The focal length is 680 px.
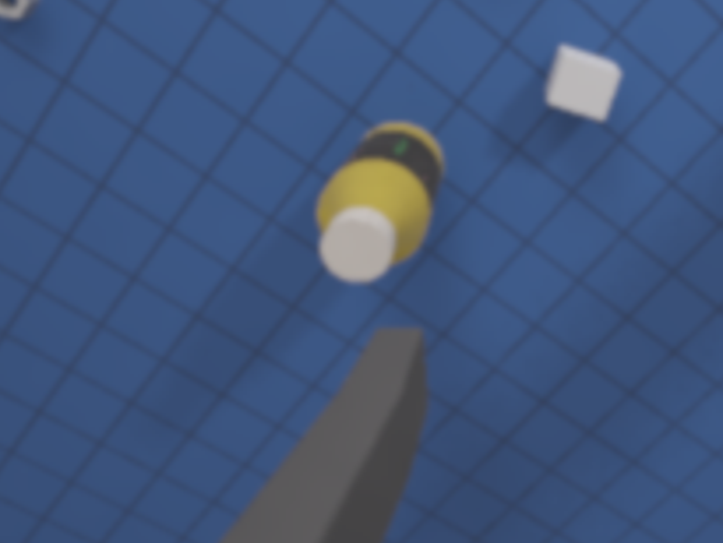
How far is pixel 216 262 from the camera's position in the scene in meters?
0.469

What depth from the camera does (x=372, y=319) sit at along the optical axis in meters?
0.466

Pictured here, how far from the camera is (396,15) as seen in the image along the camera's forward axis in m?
0.373

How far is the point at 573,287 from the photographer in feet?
1.393

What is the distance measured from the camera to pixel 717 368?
1.408 feet

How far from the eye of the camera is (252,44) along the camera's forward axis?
400 mm

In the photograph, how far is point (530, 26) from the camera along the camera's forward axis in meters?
0.358
